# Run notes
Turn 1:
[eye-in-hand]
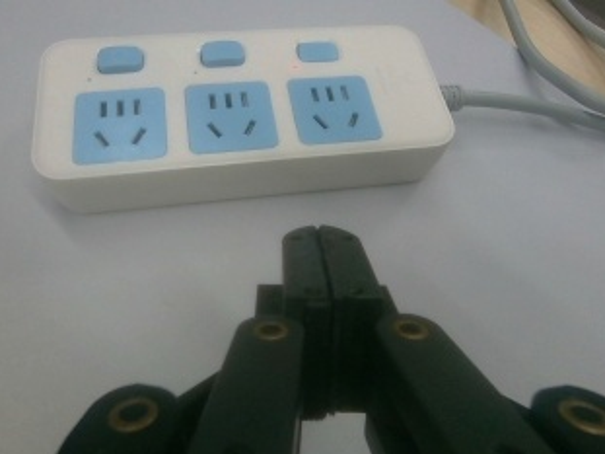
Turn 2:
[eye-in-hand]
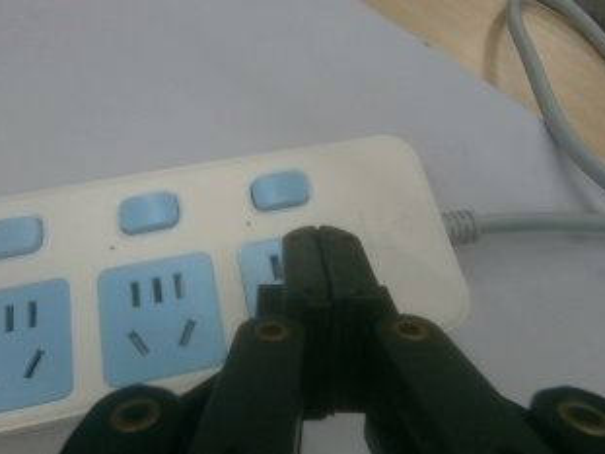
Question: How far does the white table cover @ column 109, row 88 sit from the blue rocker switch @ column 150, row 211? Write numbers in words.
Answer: Nine centimetres

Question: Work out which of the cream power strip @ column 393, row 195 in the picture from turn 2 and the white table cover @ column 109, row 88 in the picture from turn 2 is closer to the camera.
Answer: The cream power strip

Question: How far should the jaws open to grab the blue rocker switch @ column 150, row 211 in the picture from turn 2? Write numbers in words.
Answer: One centimetre

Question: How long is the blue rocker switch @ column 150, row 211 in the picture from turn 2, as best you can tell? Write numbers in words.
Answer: Two centimetres

